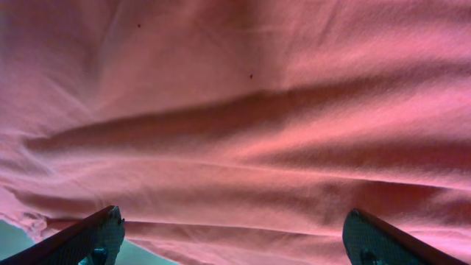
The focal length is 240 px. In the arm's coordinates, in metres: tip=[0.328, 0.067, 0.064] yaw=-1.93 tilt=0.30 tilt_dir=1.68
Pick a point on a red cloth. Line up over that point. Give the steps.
Red cloth: at (243, 117)
Spot straight below the gripper: (264, 127)
Error right in the picture ≈ -0.015 m
Error up in the picture ≈ 0.005 m
Picture right, in the arm's axes = (cos(yaw), sin(yaw)) = (cos(-1.93), sin(-1.93)) = (-0.352, -0.936)
Picture up, in the arm's axes = (-sin(yaw), cos(yaw)) = (0.936, -0.352)
Move = error right * picture right + error up * picture up = -0.015 * (-0.352, -0.936) + 0.005 * (0.936, -0.352) = (0.010, 0.012) m
Target = tip + move = (0.328, 0.067) + (0.010, 0.012) = (0.338, 0.079) m
Length of the move = sqrt(0.010^2 + 0.012^2) = 0.016 m
Lined up to begin with (within 0.02 m)? 0.016 < 0.02, so yes
